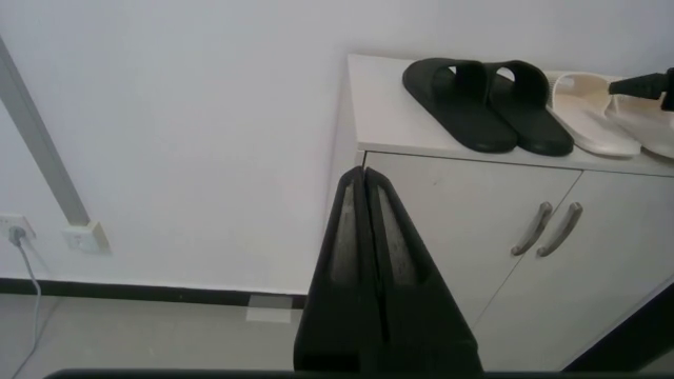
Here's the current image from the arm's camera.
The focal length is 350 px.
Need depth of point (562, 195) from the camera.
about 33.3 cm
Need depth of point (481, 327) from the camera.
about 49.4 cm
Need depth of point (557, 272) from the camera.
about 41.2 cm
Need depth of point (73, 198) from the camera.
about 60.4 cm
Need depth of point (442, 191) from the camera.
about 31.9 cm
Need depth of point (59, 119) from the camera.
about 51.9 cm
